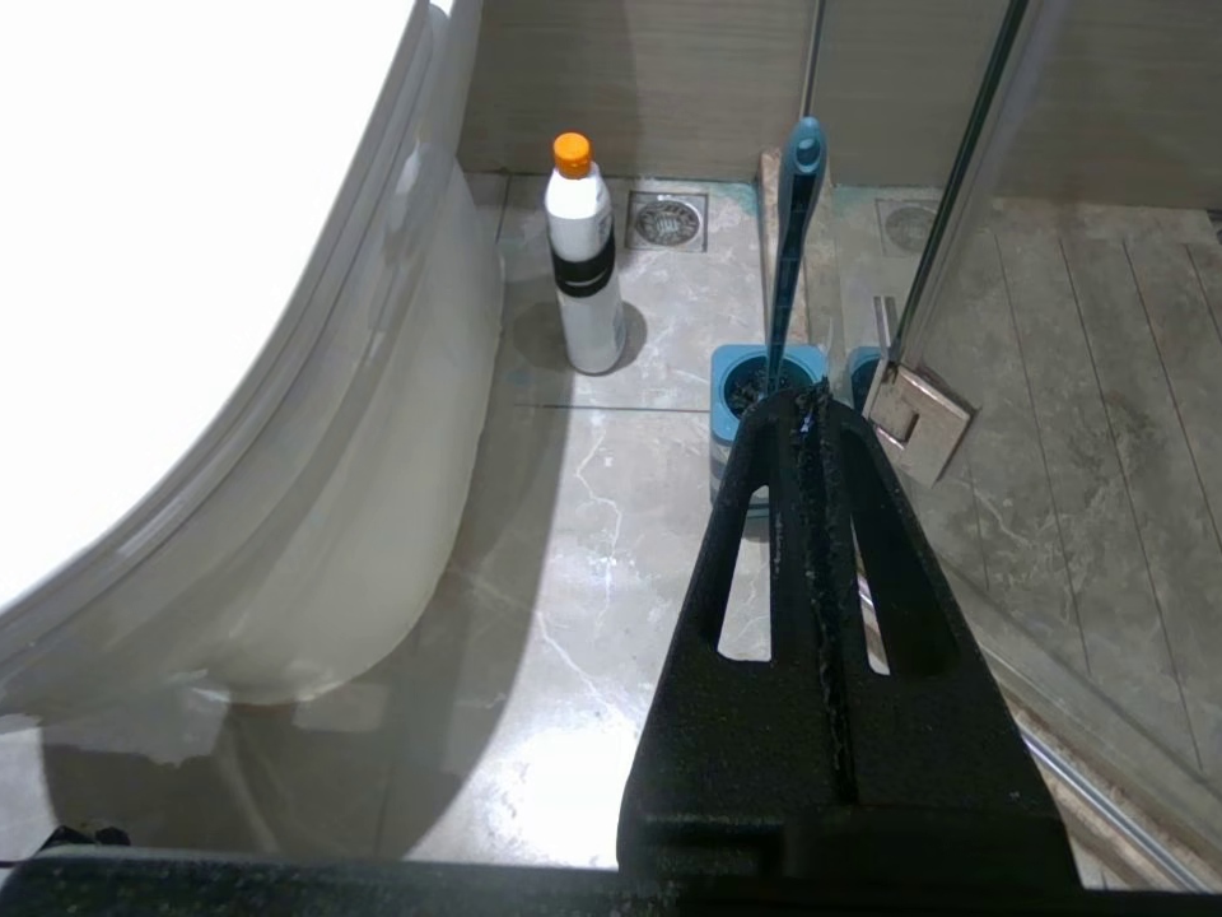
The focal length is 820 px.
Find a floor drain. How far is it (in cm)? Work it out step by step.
Location: (663, 214)
Edge pixels: (630, 221), (702, 223)
Span in the image = sqrt((702 - 630)^2 + (223 - 221)^2) = 72 px
True span ≈ 8.5 cm
Depth = focal length * true span / span in the image = 820 * 8.5 / 72 = 96.8 cm
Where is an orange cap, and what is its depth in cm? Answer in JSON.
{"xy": [573, 154], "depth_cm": 65.6}
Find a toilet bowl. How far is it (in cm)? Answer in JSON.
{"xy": [205, 275], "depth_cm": 40.5}
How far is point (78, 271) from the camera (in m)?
0.41
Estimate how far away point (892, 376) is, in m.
0.49
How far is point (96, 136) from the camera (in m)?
0.46
